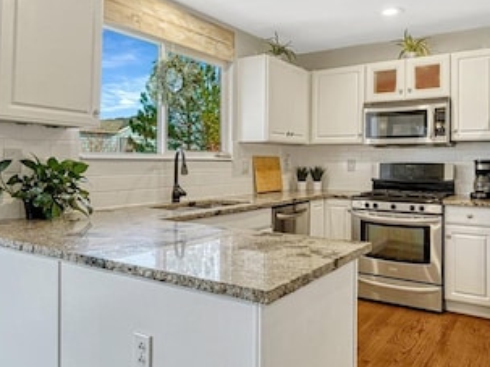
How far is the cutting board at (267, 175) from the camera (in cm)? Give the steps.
Edges: (267, 155), (267, 194)
Real size ≈ 38.7 cm
Size in pixels = 194 − 155 = 39 px
Focal length ≈ 440 px
Distance = focal length × real size ÷ size in pixels = 440 × 38.7 ÷ 39 = 436.6 cm
